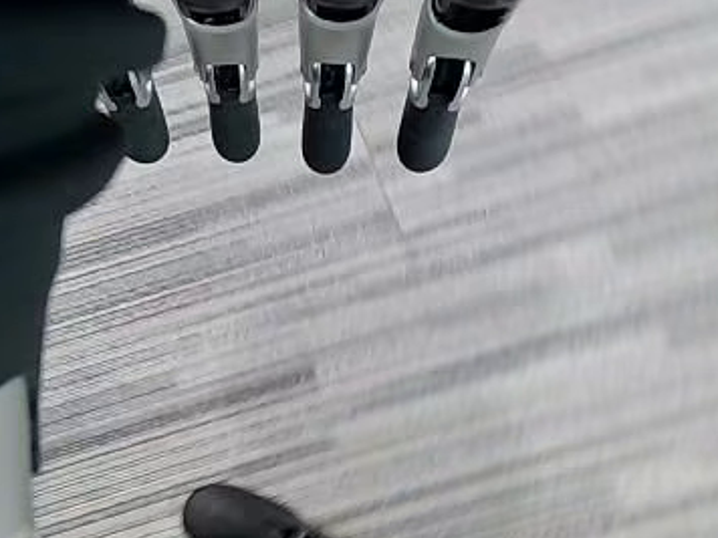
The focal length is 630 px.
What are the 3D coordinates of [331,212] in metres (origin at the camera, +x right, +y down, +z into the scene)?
(-0.031, -0.062, 0.713)

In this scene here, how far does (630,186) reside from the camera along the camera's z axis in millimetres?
721

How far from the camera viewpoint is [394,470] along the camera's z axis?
597mm

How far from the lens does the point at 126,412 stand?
2.052ft

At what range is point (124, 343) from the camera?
656 mm

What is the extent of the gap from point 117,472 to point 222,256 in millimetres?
252

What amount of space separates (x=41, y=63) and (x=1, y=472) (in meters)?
0.050

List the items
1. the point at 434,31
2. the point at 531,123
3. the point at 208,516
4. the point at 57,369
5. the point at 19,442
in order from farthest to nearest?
the point at 531,123
the point at 57,369
the point at 208,516
the point at 434,31
the point at 19,442

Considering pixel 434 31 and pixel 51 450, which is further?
pixel 51 450

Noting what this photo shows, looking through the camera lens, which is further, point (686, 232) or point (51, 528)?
point (686, 232)

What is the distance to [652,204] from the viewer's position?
2.338 feet

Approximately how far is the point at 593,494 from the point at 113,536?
445 mm

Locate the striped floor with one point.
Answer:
(632, 297)

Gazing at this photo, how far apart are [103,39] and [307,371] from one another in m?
0.587

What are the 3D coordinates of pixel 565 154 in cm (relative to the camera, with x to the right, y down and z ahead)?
(22.2, -12.3, 73.8)

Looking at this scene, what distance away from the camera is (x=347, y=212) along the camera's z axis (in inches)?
28.07

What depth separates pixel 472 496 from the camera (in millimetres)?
588

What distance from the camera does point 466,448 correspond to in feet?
1.986
